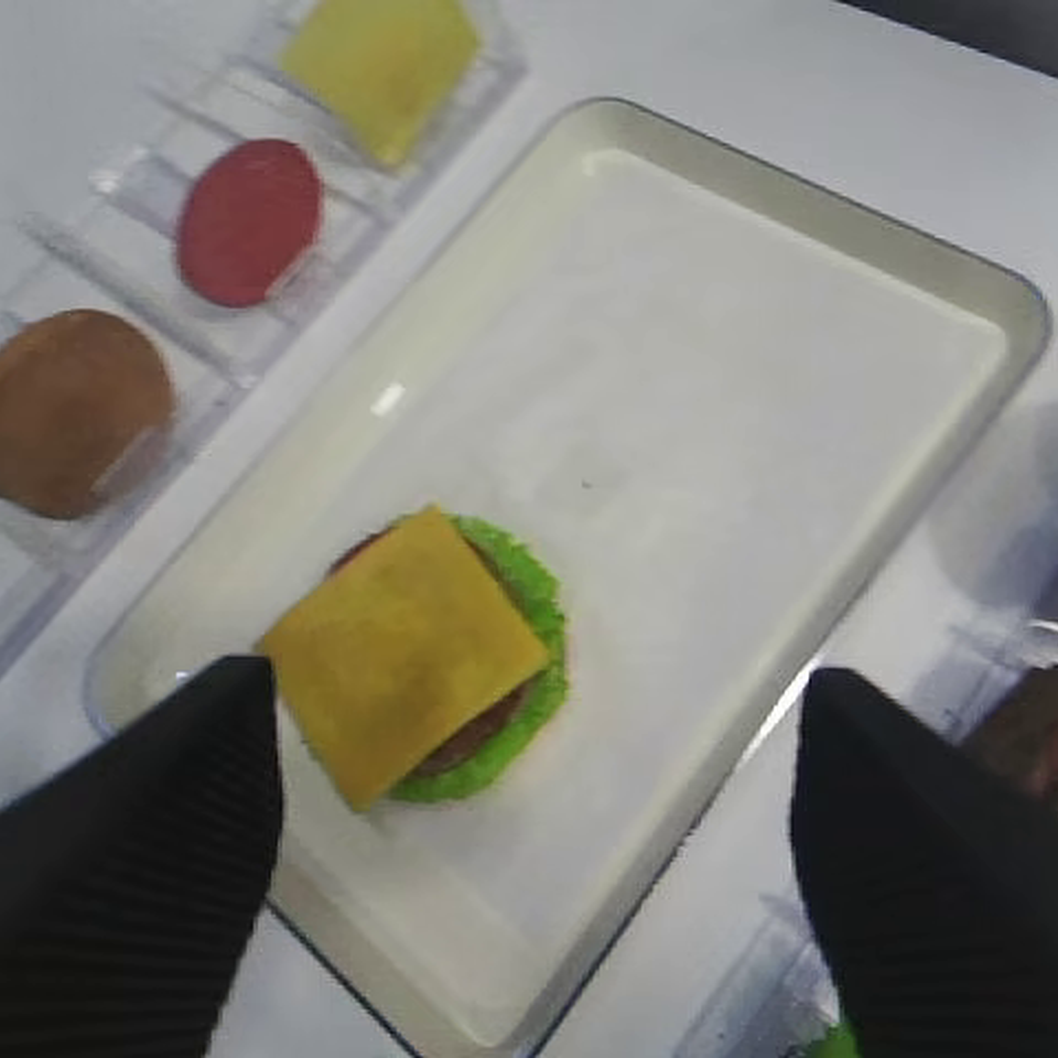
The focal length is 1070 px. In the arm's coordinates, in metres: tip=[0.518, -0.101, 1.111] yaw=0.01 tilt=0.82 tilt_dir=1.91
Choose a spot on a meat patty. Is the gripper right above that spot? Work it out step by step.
Meat patty: pixel (1043, 739)
Spot straight below the gripper: (816, 870)
Offset right in the picture ~ 0.073 m
Offset up in the picture ~ 0.030 m
Picture right, in the arm's axes = (cos(yaw), sin(yaw)) = (cos(0.01), sin(0.01)) = (1.000, 0.010)
Picture up, in the arm's axes = (-sin(yaw), cos(yaw)) = (-0.010, 1.000)
Move = offset right * picture right + offset up * picture up = 0.073 * (1.000, 0.010) + 0.030 * (-0.010, 1.000) = (0.073, 0.031) m
Goal = tip + move = (0.518, -0.101) + (0.073, 0.031) = (0.591, -0.070) m
Distance to move = sqrt(0.073**2 + 0.031**2) = 0.079 m
Lined up (within 0.02 m)? 0.079 >= 0.02, so no
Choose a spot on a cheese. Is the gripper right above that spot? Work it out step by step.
Cheese: pixel (411, 640)
Spot straight below the gripper: (816, 870)
Offset right in the picture ~ -0.137 m
Offset up in the picture ~ 0.080 m
Picture right, in the arm's axes = (cos(yaw), sin(yaw)) = (cos(0.01), sin(0.01)) = (1.000, 0.010)
Picture up, in the arm's axes = (-sin(yaw), cos(yaw)) = (-0.010, 1.000)
Move = offset right * picture right + offset up * picture up = -0.137 * (1.000, 0.010) + 0.080 * (-0.010, 1.000) = (-0.138, 0.079) m
Goal = tip + move = (0.518, -0.101) + (-0.138, 0.079) = (0.380, -0.022) m
Distance to move = sqrt((-0.138)**2 + 0.079**2) = 0.159 m
Lined up (within 0.02 m)? 0.159 >= 0.02, so no
